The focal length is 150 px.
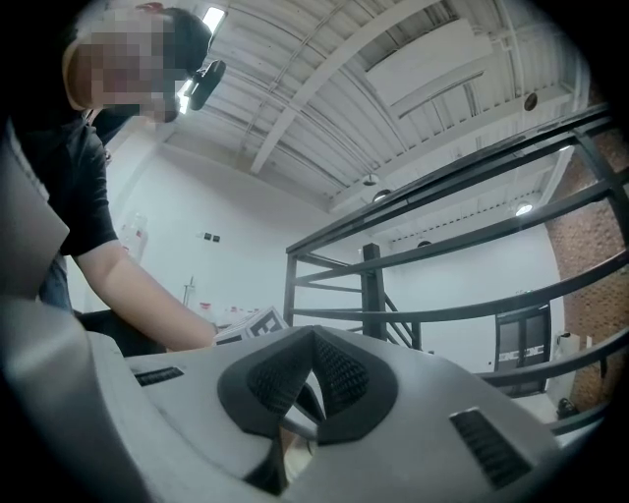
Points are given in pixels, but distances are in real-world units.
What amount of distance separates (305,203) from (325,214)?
0.603m

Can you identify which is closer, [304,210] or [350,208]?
[304,210]

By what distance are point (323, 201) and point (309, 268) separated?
177.7cm

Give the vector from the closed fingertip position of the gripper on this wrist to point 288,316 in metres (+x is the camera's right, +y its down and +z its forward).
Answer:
(-0.166, 0.396, 0.823)

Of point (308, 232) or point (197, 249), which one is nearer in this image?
point (197, 249)

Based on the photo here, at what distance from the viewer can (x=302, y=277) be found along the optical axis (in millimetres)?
891

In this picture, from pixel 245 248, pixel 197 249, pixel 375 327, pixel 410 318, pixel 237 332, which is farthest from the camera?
pixel 245 248

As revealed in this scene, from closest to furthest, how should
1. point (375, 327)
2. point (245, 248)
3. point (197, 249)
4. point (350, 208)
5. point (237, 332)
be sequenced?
point (237, 332), point (375, 327), point (197, 249), point (245, 248), point (350, 208)

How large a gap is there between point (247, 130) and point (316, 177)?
1.650 meters

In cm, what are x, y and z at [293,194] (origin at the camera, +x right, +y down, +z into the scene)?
(-45.5, -120.1, 307.7)

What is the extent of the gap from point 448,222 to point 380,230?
2.587 m

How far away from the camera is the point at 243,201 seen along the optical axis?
239.1cm

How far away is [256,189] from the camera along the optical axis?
2.579 m

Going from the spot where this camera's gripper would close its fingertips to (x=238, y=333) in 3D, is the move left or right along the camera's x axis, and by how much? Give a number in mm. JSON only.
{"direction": "left", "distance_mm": 74}

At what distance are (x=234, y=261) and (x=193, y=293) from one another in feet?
2.448

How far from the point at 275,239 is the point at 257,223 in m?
0.429

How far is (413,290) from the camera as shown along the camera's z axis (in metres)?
4.398

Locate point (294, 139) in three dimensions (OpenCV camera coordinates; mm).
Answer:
(-351, -1920, 2241)

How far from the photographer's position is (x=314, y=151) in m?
2.465

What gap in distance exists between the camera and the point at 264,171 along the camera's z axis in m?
2.765

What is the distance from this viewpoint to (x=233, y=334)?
138mm

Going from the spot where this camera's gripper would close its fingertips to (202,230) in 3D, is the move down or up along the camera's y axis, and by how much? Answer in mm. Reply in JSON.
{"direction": "up", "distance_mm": 341}

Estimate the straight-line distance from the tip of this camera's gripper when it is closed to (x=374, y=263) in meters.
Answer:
0.469

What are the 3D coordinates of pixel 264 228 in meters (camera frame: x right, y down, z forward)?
(-0.873, -0.372, 2.525)

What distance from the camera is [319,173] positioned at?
2855mm

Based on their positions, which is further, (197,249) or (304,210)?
(304,210)

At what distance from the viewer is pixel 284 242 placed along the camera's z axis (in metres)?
2.690
